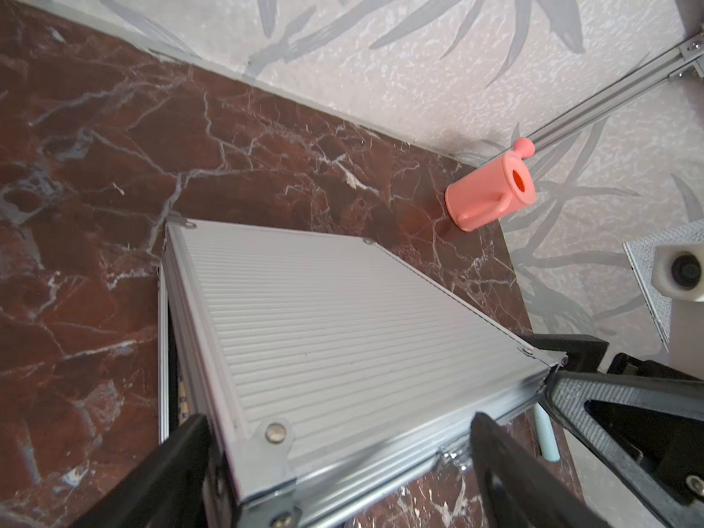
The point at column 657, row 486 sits 141 millimeters from the camera.
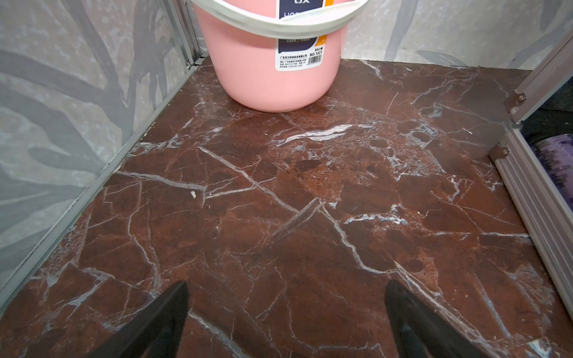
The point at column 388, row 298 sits 93 millimeters from the camera.
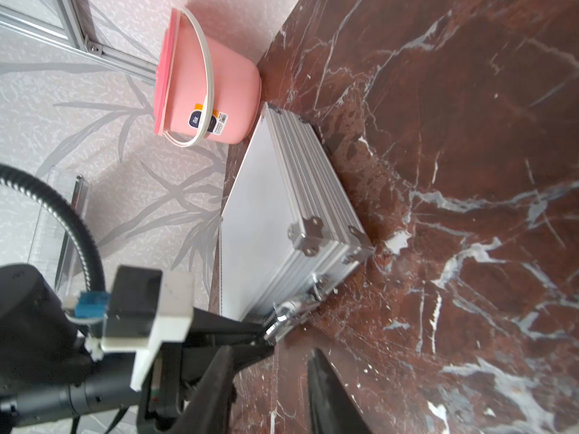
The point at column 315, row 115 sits 319 millimeters from the camera.
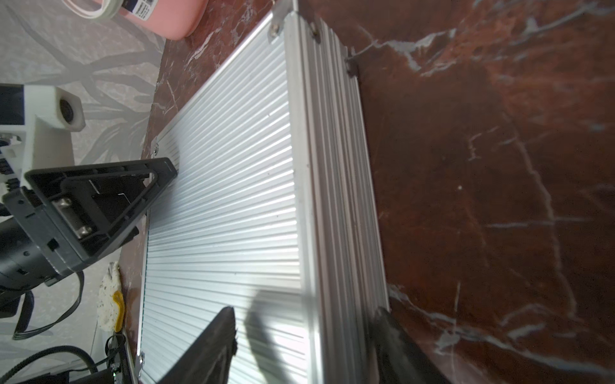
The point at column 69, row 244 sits 143 millimeters from the camera.
